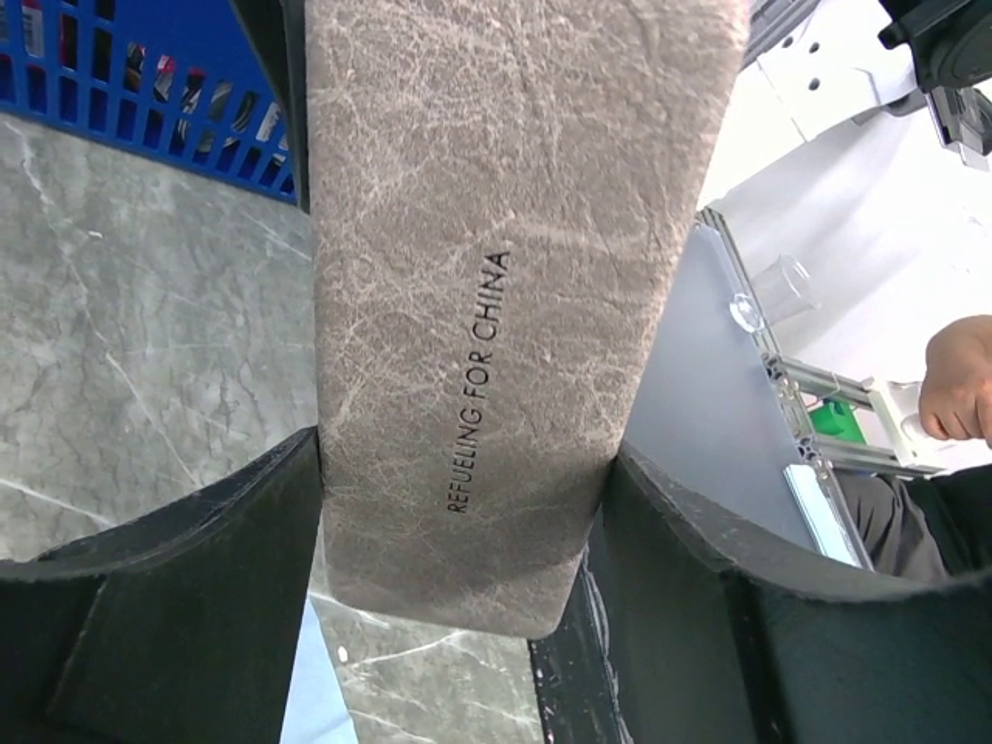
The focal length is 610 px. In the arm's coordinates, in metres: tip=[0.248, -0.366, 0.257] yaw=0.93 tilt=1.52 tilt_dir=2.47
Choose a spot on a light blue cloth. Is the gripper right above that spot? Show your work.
Light blue cloth: at (318, 719)
Going straight down, the gripper lands at: (469, 447)
Gap right in the picture ≈ 0.054 m (as if seen from straight overhead; perspective puts the point's pixel left of the landing spot)
Gap up in the picture ≈ -0.034 m
Picture right, in the arm's axes = (cos(yaw), sin(yaw)) = (cos(0.93), sin(0.93)) = (0.598, 0.802)
Picture up, in the arm's axes = (-sin(yaw), cos(yaw)) = (-0.802, 0.598)
Move = gap right × picture right + gap up × picture up = 0.054 × (0.598, 0.802) + (-0.034) × (-0.802, 0.598) = (0.060, 0.023) m
New position = tip + move = (0.248, -0.366) + (0.060, 0.023) = (0.308, -0.343) m
Length of the move = √(0.060² + 0.023²) = 0.064 m
Lined up (within 0.02 m)? 0.064 ≥ 0.02, so no
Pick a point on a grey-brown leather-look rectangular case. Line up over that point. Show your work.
Grey-brown leather-look rectangular case: at (512, 148)
Going straight down, the gripper lands at: (469, 447)
Gap right in the picture ≈ -0.035 m (as if seen from straight overhead; perspective puts the point's pixel right of the landing spot)
Gap up in the picture ≈ 0.008 m
Picture right, in the arm's axes = (cos(yaw), sin(yaw)) = (cos(0.93), sin(0.93)) = (0.598, 0.802)
Picture up, in the arm's axes = (-sin(yaw), cos(yaw)) = (-0.802, 0.598)
Move = gap right × picture right + gap up × picture up = -0.035 × (0.598, 0.802) + 0.008 × (-0.802, 0.598) = (-0.027, -0.023) m
New position = tip + move = (0.248, -0.366) + (-0.027, -0.023) = (0.221, -0.389) m
Length of the move = √((-0.027)² + (-0.023)²) = 0.035 m
Lined up before moving (within 0.02 m)? 0.035 ≥ 0.02, so no
